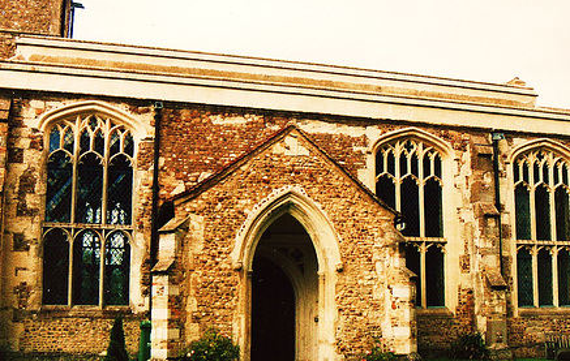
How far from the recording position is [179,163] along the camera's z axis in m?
18.5

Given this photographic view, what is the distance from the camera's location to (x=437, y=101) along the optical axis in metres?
20.7

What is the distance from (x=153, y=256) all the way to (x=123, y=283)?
1.02 m

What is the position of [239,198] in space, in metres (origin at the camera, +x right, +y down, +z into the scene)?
(-1.01, 0.41, 16.53)

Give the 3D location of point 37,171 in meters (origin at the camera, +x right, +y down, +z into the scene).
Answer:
(-5.84, -0.22, 17.79)

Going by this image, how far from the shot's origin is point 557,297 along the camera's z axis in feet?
69.8

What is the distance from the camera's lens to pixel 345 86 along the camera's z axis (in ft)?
73.2

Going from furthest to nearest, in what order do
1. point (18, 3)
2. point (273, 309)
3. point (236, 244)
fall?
point (18, 3)
point (273, 309)
point (236, 244)

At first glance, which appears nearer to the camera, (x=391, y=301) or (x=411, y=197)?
(x=391, y=301)

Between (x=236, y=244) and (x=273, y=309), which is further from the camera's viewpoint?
(x=273, y=309)

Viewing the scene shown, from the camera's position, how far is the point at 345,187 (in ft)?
56.3

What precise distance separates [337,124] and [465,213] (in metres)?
4.51

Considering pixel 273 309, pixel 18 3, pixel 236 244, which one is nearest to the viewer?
pixel 236 244

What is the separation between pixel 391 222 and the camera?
56.7 feet

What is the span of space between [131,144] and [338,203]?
5.54 m

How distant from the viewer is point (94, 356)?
1735cm

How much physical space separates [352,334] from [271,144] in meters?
4.70

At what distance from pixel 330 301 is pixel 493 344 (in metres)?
5.68

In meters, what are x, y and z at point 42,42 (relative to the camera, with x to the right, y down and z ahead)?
(-6.78, -3.88, 21.06)

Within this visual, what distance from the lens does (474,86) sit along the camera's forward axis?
24.8 metres

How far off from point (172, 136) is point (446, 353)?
932 cm

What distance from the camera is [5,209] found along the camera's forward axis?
17440 millimetres

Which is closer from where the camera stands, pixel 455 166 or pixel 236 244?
pixel 236 244
